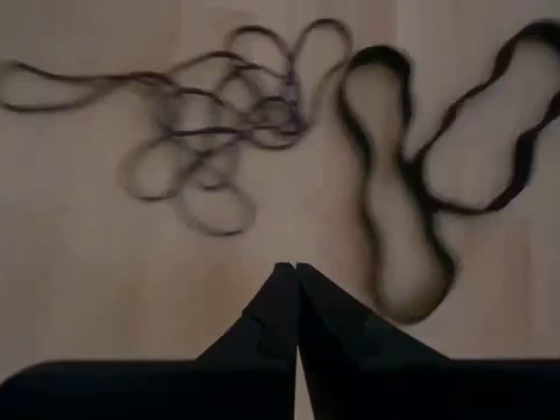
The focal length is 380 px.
The depth of the spot at pixel (5, 341) is 17.3 cm.
Along the camera's viewing axis, the spot at pixel (294, 85) is 22.0 cm out.
Between the spot at pixel (286, 323) and the spot at pixel (487, 335), the one that lies farther from the camera is the spot at pixel (487, 335).
The spot at pixel (162, 75) lies at a distance from the spot at pixel (286, 323) of about 18.3 cm.
